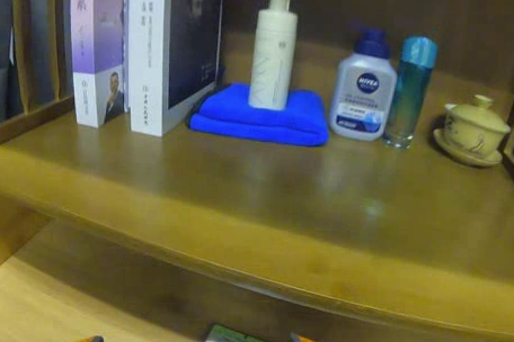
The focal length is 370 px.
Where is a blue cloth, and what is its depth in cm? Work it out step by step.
Pixel: (294, 125)
Opposite edges: (199, 106), (325, 120)
Size in the image = √((325 − 199)² + (120 − 106)²) = 127 px
Actual size ≈ 12.5 cm
Distance from the camera = focal length × actual size / size in the image = 370 × 12.5 / 127 = 36.4 cm
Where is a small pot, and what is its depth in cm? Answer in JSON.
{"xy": [475, 131], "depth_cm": 31.0}
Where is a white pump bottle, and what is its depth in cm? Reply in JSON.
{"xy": [274, 37], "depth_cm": 34.2}
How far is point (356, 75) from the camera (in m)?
0.328
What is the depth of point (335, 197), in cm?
26.7
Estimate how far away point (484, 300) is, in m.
0.171
